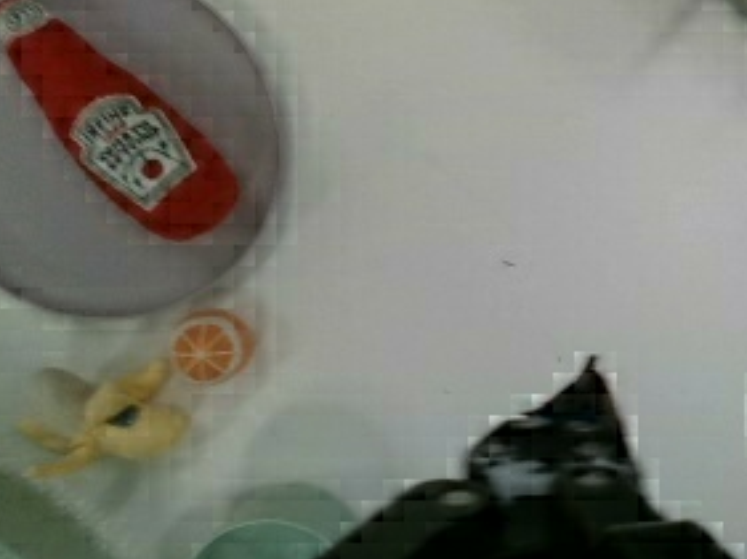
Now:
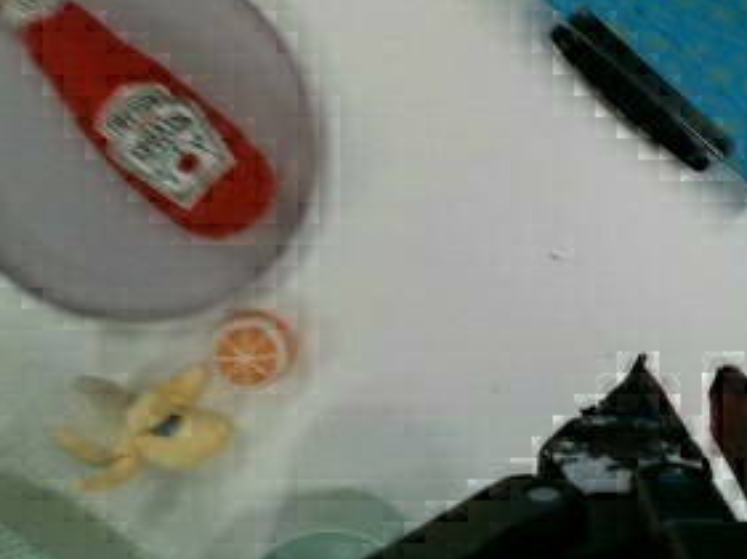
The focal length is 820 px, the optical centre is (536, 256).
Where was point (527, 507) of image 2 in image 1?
on the gripper
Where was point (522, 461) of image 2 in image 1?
hidden
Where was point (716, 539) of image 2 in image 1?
on the gripper
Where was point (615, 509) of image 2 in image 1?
on the gripper
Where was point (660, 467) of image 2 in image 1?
on the gripper
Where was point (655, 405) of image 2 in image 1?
on the gripper
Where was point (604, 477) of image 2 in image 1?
on the gripper
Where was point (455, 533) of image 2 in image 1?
on the gripper
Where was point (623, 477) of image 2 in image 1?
on the gripper
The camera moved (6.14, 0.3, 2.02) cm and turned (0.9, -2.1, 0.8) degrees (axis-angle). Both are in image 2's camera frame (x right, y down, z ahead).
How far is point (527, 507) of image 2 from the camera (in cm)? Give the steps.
Match in image 1: it moves with the camera, so can't triangulate
Estimated depth ~ 10.4 cm
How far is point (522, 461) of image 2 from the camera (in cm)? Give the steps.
Match in image 1: hidden, so can't triangulate
Estimated depth ~ 52.8 cm
